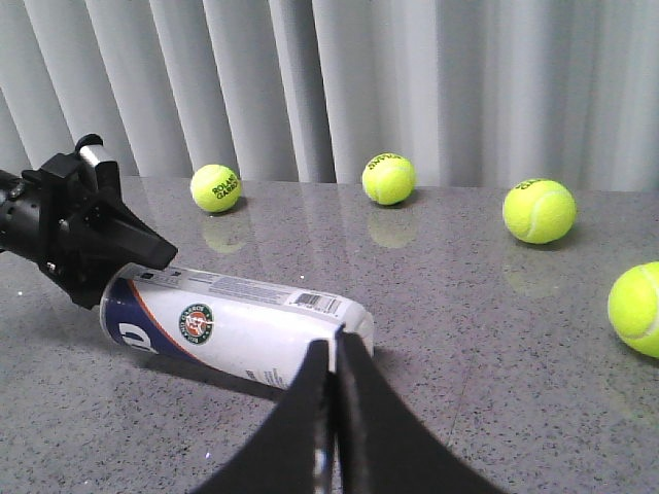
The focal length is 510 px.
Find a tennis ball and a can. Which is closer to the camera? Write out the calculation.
Tennis ball: pixel (539, 206), depth: about 49.1 cm
Can: pixel (245, 328), depth: about 36.0 cm
Comparison: 36.0 < 49.1
Answer: can
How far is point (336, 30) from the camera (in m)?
0.68
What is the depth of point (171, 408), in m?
0.39
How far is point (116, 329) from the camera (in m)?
0.41
